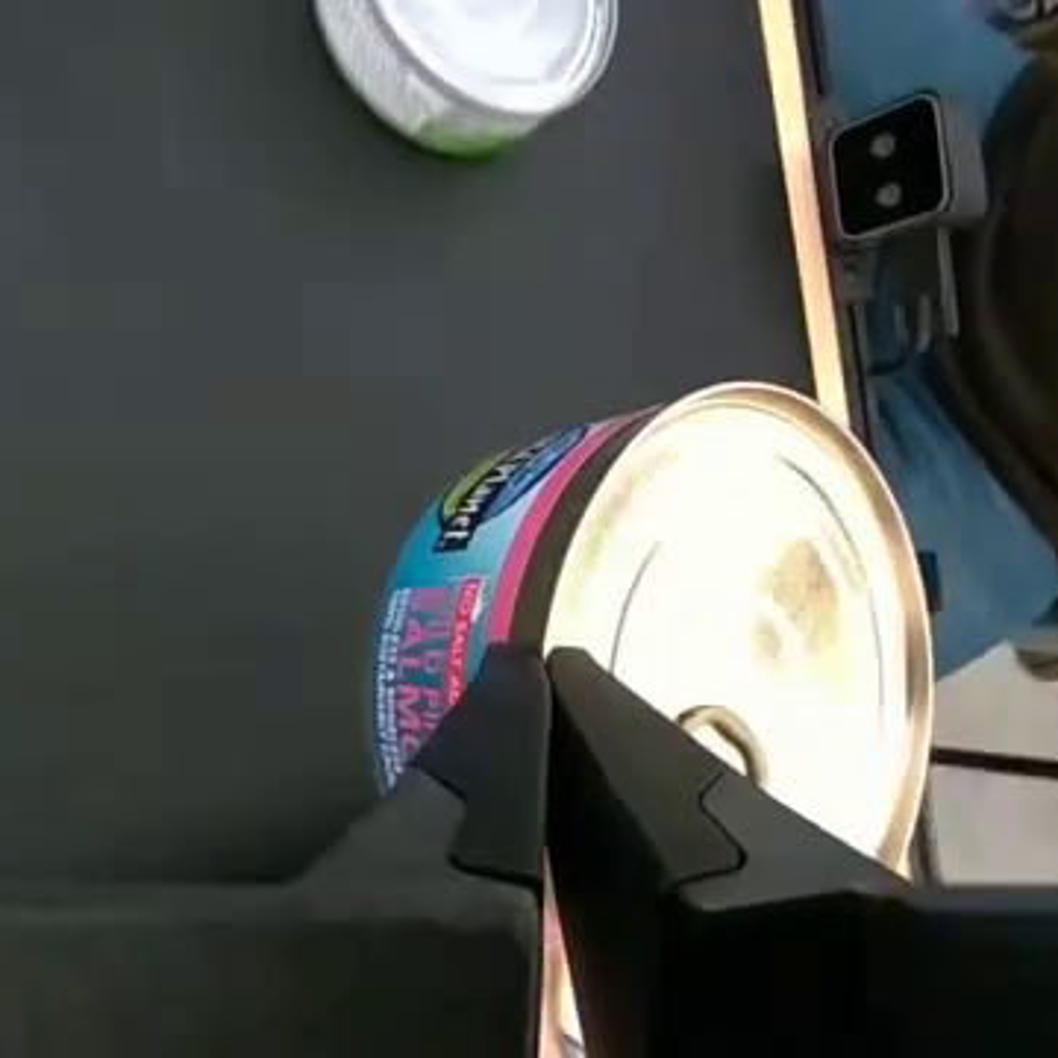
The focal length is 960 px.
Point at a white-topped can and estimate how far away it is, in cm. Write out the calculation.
Position in the image: (465, 69)
Edge pixels: (345, 77), (598, 77)
Span in pixels = 598 − 345 = 253 px
Real span ≈ 7.4 cm
Distance = focal length × real span ÷ span in pixels = 960 × 7.4 ÷ 253 = 28.1 cm
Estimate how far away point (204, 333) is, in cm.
25.3
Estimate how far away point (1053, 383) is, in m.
0.70
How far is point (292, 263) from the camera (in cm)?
26.7
